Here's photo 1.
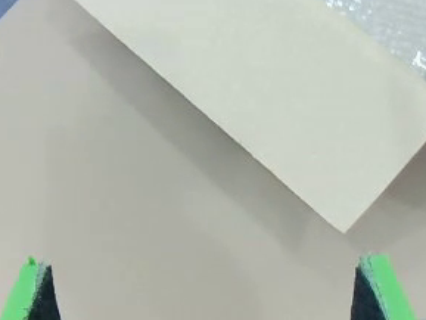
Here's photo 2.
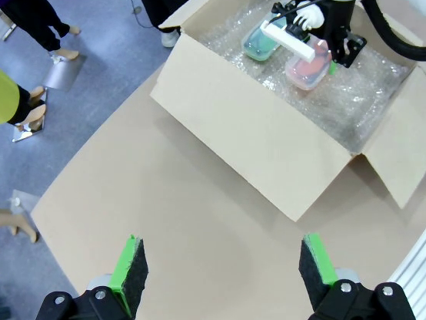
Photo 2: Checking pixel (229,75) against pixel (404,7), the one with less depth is pixel (229,75).
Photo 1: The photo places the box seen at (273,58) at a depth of 40.3 cm.
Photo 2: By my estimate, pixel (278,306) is 40.3 cm from the camera.
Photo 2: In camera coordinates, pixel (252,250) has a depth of 43.4 cm.
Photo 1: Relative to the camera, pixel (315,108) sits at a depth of 39.5 cm.
